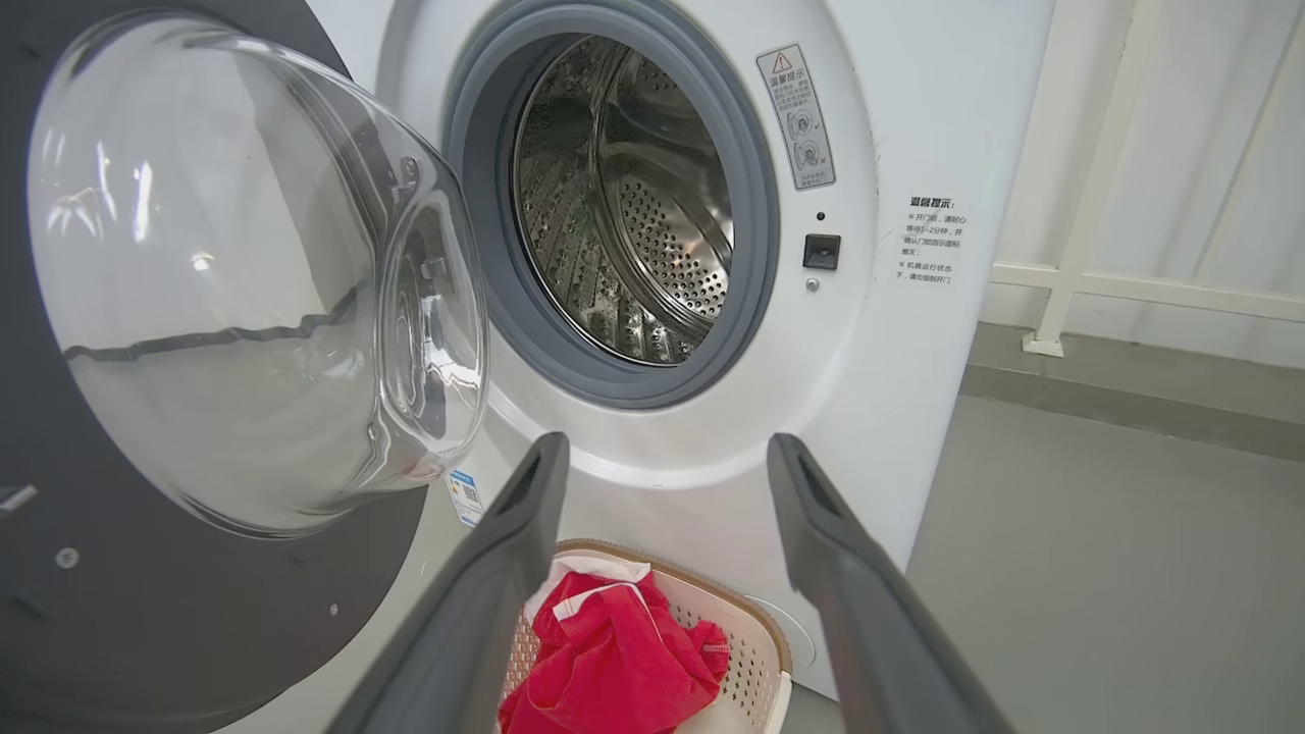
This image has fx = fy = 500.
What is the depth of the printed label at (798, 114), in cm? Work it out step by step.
Real size: about 8.2 cm
Opposite edges: (778, 50), (820, 185)
Apparent size = sqrt((820 - 778)^2 + (185 - 50)^2) = 141 px
Distance from the camera = focal length * real size / apparent size = 500 * 8.2 / 141 = 29.1 cm
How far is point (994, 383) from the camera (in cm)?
100.9
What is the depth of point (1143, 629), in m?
0.570
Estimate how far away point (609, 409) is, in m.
0.505
